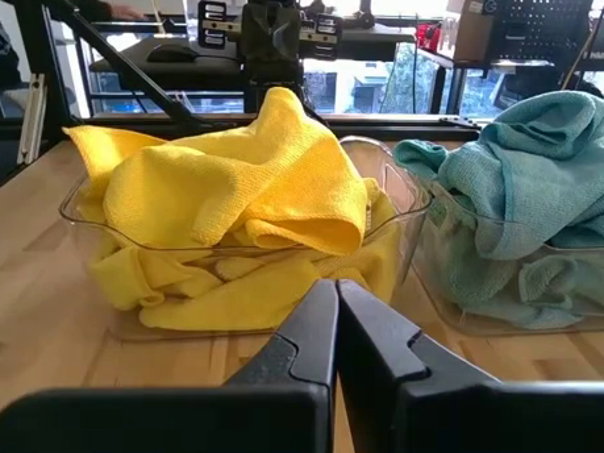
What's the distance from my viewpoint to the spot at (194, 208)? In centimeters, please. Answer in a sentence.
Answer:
The range from the camera to the spot at (194, 208) is 28.5 cm.
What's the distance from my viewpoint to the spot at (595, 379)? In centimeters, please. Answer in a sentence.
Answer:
The range from the camera to the spot at (595, 379) is 29.9 cm.
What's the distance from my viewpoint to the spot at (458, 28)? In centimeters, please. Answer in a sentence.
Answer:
The range from the camera to the spot at (458, 28) is 218.2 cm.
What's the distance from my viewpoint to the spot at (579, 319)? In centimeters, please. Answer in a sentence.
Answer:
The range from the camera to the spot at (579, 319) is 33.8 cm.
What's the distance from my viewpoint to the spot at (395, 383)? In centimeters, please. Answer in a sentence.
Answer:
The range from the camera to the spot at (395, 383) is 6.1 cm.
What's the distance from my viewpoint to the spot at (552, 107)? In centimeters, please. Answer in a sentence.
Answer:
The range from the camera to the spot at (552, 107) is 35.1 cm.
